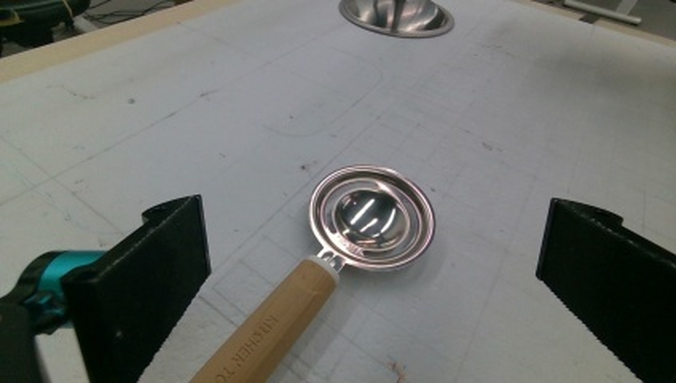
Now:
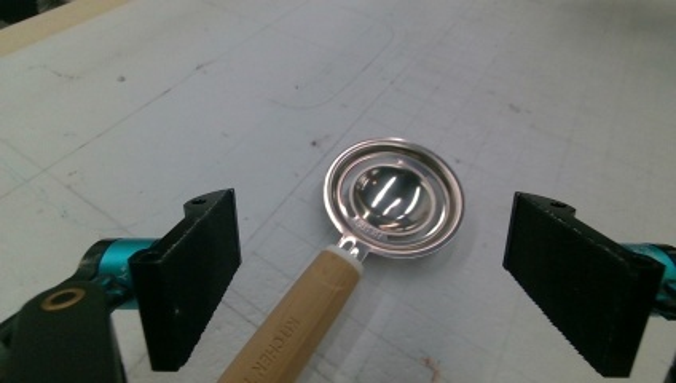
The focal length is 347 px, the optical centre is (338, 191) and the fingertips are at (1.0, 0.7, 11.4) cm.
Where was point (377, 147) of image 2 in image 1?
[359, 173]
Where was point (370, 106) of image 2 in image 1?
[357, 137]
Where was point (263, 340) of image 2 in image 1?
[243, 336]
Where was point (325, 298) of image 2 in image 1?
[303, 300]
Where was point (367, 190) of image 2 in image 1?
[347, 210]
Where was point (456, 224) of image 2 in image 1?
[427, 243]
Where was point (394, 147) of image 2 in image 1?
[375, 174]
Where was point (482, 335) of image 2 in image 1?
[445, 345]
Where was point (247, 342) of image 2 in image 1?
[228, 339]
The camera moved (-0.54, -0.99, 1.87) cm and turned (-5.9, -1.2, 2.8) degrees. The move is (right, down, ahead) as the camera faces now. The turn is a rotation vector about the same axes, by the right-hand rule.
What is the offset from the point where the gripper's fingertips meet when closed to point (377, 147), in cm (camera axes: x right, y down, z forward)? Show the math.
In image 1: (359, 173)
Lens distortion: small
With the camera's turn undone = (359, 173) rotated by (5.9, 1.2, -2.8) degrees = (365, 136)
Shift in x = 365 - 377 = -12 px
Pixels from centre = 365 - 338 = 27 px
Depth = (focal length × move right - pixels from centre × move ahead) / shift = (347 × (-0.54) - 27 × 1.87) / (-12) = (-187.38 - 50.49) / (-12) = -237.87 / (-12) = 19.8 cm
Right of the camera = (x - centre x) × depth / focal length = (377 - 338) × 19.8 / 347 = 2.2 cm
Down from the camera = (y - centre y) × depth / focal length = (147 - 191) × 19.8 / 347 = -2.5 cm
From the fingertips = (right, down, depth) - fingertips = (2.2, -2.5, 19.8) - (1.0, 0.7, 11.4) = (1.2, -3.2, 8.4) cm
Between the fingers? no
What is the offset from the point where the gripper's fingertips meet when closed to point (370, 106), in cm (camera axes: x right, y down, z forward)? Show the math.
In image 1: (357, 137)
Lens distortion: small
With the camera's turn undone = (357, 137) rotated by (5.9, 1.2, -2.8) degrees = (361, 99)
Shift in x = 361 - 370 = -9 px, too small to triangulate
Estimated depth ≈ 24.2 cm
Right of the camera = (x - centre x) × depth / focal length = (370 - 338) × 24.2 / 347 = 2.2 cm
Down from the camera = (y - centre y) × depth / focal length = (106 - 191) × 24.2 / 347 = -5.9 cm
From the fingertips = (right, down, depth) - fingertips = (2.2, -5.9, 24.2) - (1.0, 0.7, 11.4) = (1.2, -6.6, 12.8) cm
Between the fingers? no
